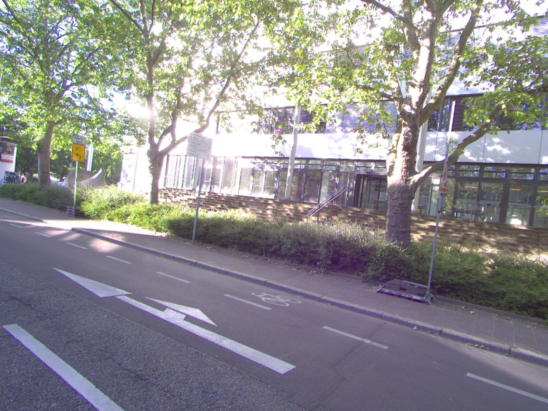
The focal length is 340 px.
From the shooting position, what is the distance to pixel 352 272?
8.50 m

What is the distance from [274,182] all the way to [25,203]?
18.3m

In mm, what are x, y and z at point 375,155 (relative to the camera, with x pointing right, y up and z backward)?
(6547, 3068, -21420)

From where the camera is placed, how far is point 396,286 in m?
7.13

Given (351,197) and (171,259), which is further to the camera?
(351,197)

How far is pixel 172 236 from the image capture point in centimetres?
1260

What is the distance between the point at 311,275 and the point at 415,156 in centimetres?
396

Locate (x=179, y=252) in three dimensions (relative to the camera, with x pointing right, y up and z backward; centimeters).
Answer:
(-270, -131, -989)

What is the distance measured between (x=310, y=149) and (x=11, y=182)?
67.2 ft

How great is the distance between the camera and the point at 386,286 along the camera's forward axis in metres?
7.22

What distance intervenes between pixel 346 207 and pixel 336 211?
1195 mm

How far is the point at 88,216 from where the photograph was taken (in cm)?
1571

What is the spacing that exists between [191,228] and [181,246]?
1.11 meters

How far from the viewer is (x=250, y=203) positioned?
21.0 m

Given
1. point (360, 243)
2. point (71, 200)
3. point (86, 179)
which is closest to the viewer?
point (360, 243)

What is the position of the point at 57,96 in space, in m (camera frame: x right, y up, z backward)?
(-12.30, 5.96, -20.28)

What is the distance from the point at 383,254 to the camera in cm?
803

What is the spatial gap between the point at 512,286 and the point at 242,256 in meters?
6.95

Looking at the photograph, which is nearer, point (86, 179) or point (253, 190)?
point (86, 179)

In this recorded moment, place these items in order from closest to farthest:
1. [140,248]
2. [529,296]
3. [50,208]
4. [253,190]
[529,296] < [140,248] < [50,208] < [253,190]

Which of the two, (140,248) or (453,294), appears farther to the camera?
(140,248)

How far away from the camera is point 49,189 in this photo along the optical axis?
716 inches

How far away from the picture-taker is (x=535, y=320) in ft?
20.1
